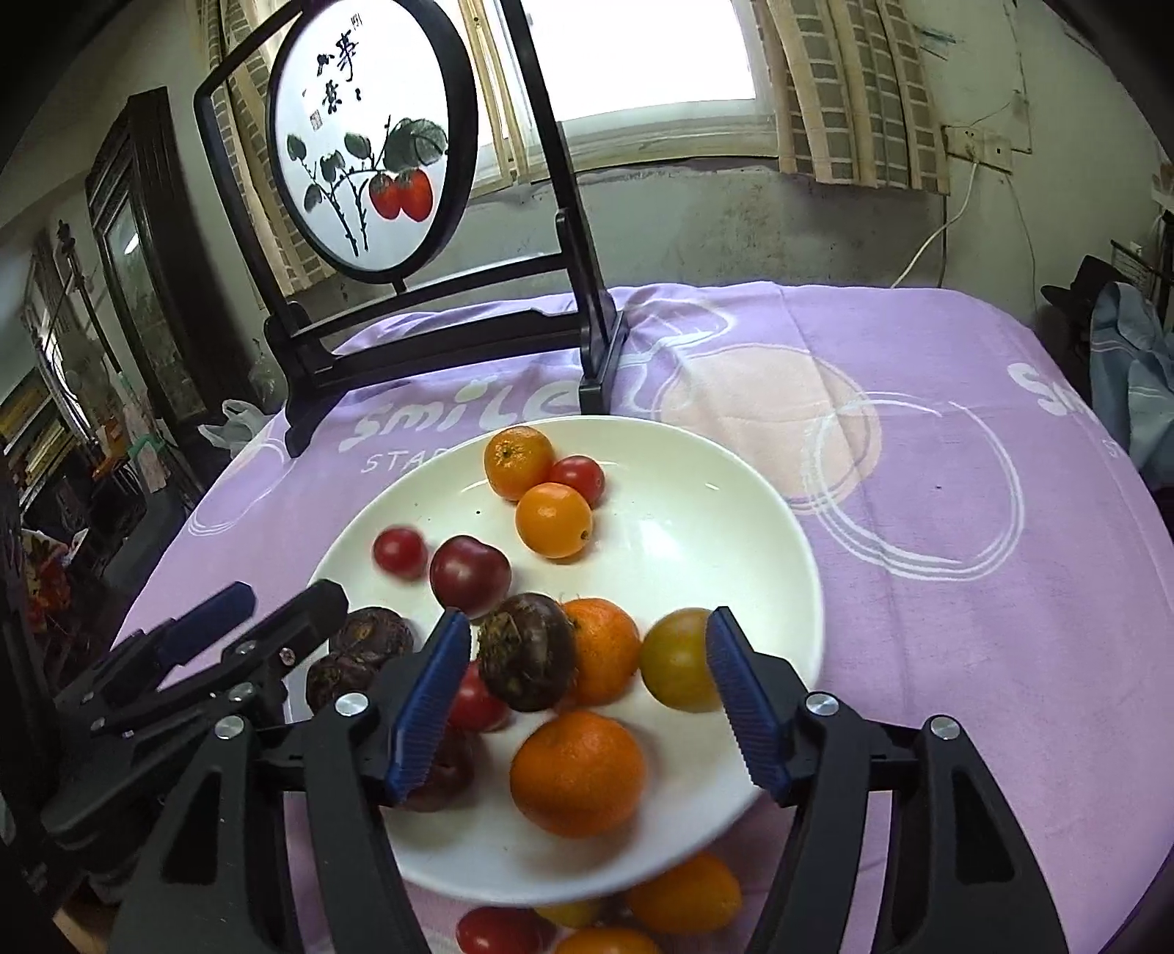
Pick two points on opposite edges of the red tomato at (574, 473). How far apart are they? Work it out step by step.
Real size ≈ 3.0 cm
Endpoints: (556, 462), (603, 490)
Apparent size = √((603 − 556)² + (490 − 462)²) = 55 px
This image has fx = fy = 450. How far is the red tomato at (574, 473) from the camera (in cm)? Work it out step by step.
Distance = focal length × real size / apparent size = 450 × 3.0 / 55 = 24.5 cm
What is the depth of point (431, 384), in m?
0.421
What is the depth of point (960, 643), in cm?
14.5
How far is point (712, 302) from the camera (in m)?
0.398
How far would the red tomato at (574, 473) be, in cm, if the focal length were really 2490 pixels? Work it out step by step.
Distance = focal length × real size / apparent size = 2490 × 3.0 / 55 = 135.8 cm
